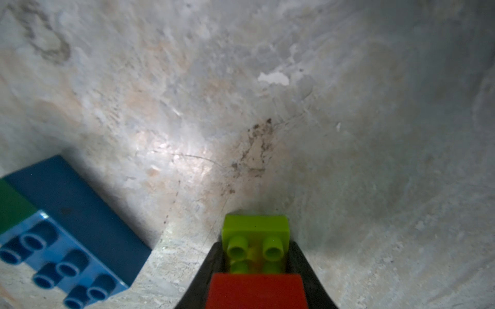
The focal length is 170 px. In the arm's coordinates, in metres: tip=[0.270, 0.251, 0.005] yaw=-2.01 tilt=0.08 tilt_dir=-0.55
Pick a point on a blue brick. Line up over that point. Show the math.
Blue brick: at (67, 240)
Going straight down, the gripper lands at: (251, 252)
Error right in the image ≈ -0.075 m
Error up in the image ≈ 0.024 m
Image right, in the arm's axes = (cos(yaw), sin(yaw)) = (cos(-2.01), sin(-2.01)) = (-0.425, -0.905)
Image up, in the arm's axes = (-sin(yaw), cos(yaw)) = (0.905, -0.425)
Move = error right × image right + error up × image up = -0.075 × (-0.425, -0.905) + 0.024 × (0.905, -0.425) = (0.054, 0.058) m
New position = tip + move = (0.270, 0.251) + (0.054, 0.058) = (0.324, 0.309) m
Length of the move = √(0.054² + 0.058²) = 0.079 m
Lined up before the move (within 0.02 m)? 0.079 ≥ 0.02, so no
